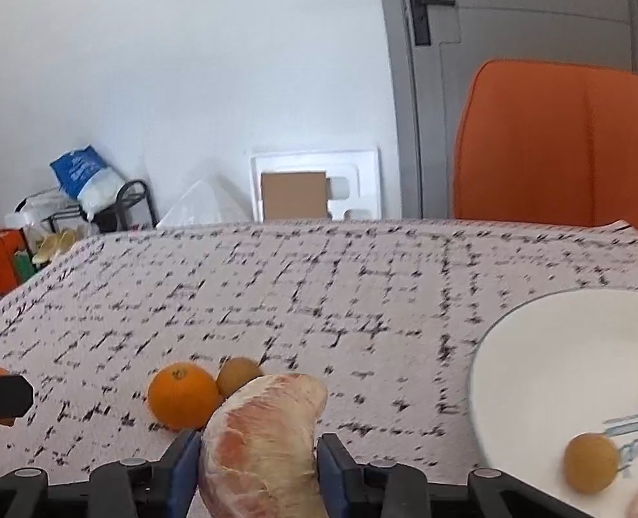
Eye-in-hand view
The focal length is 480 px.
please estimate depth for the white bowl at pixel x=539, y=351
I need it in m. Digits only.
Answer: 0.244
please estimate depth for point x=7, y=259
I need it in m. Digits only.
Answer: 2.069
please estimate depth for point x=343, y=201
I need it in m. Digits only.
Answer: 1.750
